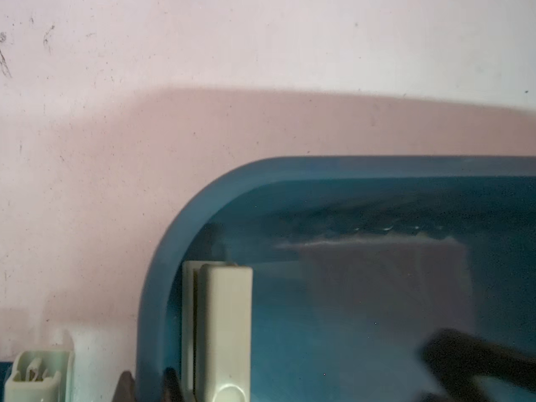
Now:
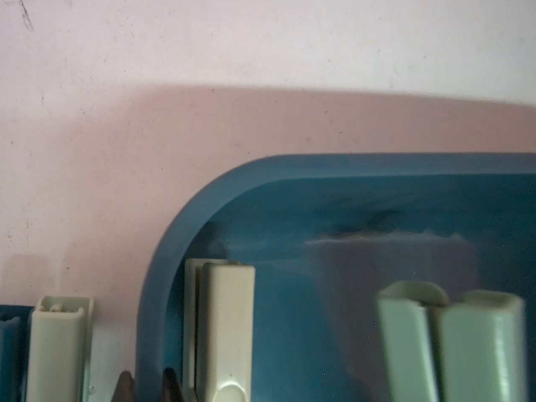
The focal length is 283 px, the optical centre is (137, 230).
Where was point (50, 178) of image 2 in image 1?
[29, 228]
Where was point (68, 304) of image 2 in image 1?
[46, 360]
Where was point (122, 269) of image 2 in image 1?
[104, 320]
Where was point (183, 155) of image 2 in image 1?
[166, 200]
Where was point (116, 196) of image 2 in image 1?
[97, 244]
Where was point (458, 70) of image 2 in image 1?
[441, 106]
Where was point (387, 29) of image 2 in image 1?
[370, 67]
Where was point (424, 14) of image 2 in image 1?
[406, 51]
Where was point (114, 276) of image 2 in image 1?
[95, 327]
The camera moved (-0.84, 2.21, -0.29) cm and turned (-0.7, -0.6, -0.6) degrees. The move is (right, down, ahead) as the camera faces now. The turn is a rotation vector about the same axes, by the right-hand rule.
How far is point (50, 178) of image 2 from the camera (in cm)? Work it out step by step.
Match in image 1: (29, 228)
Lens distortion: small
Corrected for the turn = (29, 228) rotated by (0.7, 0.6, 0.6) degrees = (32, 223)
Shift in y = 223 - 178 = 45 px
Pixels from centre = 223 - 230 = -7 px
Depth = (focal length * move down - pixels from centre * move ahead) / shift = (283 * 2.21 - (-7) * (-0.29)) / 45 = (625.43 - 2.03) / 45 = 623.4 / 45 = 13.9 cm
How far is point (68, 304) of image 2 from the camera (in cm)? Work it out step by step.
Match in image 1: (46, 360)
Lens distortion: small, but non-square pixels can throw off triangulation
Depth ~ 14.1 cm
